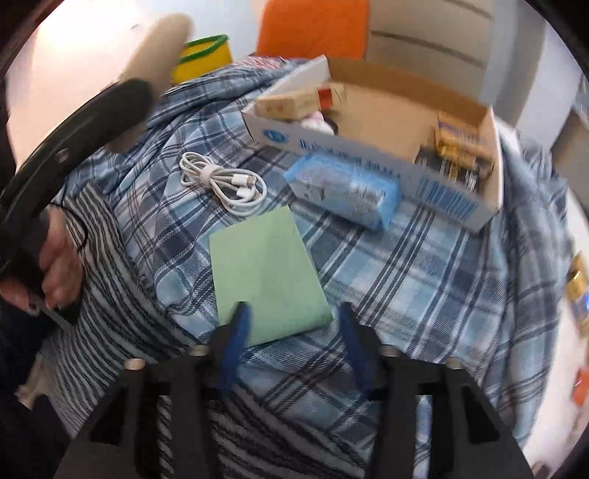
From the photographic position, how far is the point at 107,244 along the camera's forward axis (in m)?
0.153

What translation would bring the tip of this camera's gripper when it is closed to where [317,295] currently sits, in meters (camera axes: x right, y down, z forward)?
(0.013, -0.009, 0.004)

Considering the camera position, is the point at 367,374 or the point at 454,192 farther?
the point at 454,192

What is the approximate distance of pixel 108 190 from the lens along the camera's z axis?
0.785ft

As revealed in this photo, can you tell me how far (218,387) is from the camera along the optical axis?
0.061m

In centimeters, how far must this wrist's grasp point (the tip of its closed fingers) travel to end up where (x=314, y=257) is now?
4.5

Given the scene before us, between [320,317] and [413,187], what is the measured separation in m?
0.119

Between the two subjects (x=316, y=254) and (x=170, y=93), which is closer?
(x=316, y=254)

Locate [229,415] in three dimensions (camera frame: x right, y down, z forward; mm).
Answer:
(-35, 91, 95)

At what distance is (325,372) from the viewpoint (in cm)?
11.8

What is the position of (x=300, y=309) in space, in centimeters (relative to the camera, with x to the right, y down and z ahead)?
(0.4, 3.6, 13.0)

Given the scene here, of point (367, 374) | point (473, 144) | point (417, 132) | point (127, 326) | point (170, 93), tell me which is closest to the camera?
point (367, 374)

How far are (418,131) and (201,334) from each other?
28.2cm

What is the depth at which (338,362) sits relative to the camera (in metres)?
0.117

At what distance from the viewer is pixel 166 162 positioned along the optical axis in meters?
0.228

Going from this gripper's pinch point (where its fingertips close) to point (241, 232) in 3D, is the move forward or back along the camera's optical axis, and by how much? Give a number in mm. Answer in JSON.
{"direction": "forward", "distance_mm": 32}

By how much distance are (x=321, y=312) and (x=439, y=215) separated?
125 mm

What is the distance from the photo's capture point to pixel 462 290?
0.421ft

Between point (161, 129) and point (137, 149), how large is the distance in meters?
0.050

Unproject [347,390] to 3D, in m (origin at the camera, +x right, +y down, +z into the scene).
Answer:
(0.032, 0.085, 0.115)

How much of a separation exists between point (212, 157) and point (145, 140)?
169 millimetres

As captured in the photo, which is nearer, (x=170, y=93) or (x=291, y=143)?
(x=291, y=143)

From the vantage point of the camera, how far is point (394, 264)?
147mm

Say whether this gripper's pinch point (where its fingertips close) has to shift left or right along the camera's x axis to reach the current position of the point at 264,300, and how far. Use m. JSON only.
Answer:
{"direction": "left", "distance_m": 0.020}

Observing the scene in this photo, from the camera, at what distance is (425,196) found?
0.499 ft

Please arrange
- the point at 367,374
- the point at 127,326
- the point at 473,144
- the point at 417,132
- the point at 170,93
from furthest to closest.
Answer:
1. the point at 170,93
2. the point at 417,132
3. the point at 473,144
4. the point at 127,326
5. the point at 367,374

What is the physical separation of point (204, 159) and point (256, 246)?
0.434 ft
